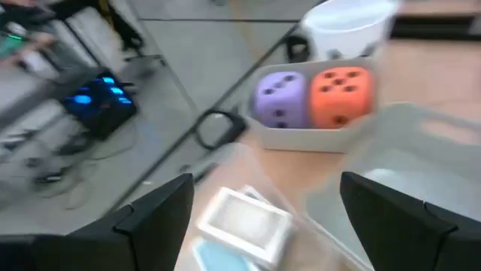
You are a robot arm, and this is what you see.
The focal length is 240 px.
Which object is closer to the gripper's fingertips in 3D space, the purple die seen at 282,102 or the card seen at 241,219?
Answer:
The card.
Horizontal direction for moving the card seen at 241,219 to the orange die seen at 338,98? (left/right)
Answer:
Right.
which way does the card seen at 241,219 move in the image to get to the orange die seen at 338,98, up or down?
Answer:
Up.
